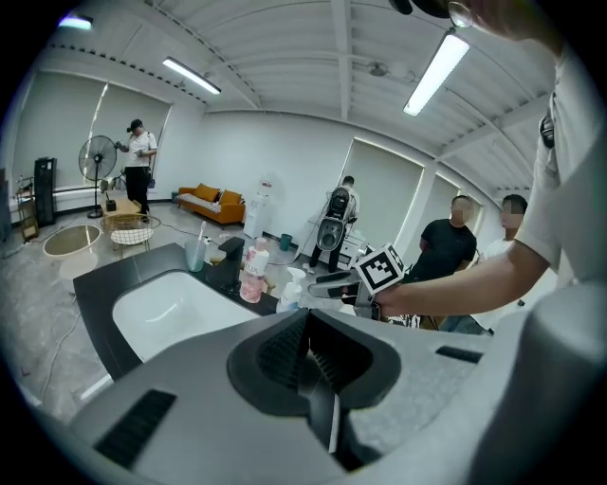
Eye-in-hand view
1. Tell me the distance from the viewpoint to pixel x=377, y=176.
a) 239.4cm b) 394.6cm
a
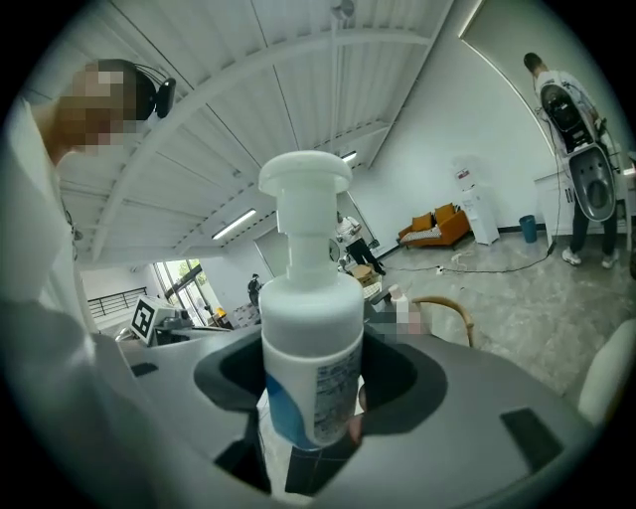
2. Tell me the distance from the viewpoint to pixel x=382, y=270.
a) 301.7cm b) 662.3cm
a
